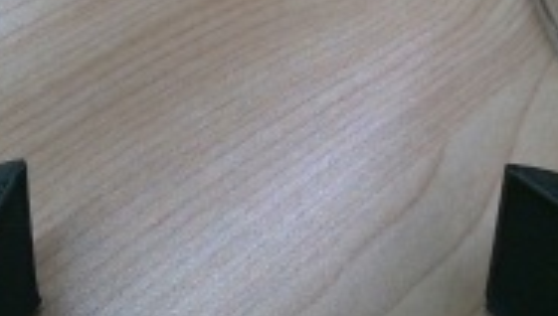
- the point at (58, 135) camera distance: 11.5 cm
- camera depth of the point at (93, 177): 11.1 cm
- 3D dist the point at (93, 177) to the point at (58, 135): 1.1 cm
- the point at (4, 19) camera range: 12.7 cm
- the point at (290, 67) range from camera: 12.8 cm
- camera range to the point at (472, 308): 10.7 cm
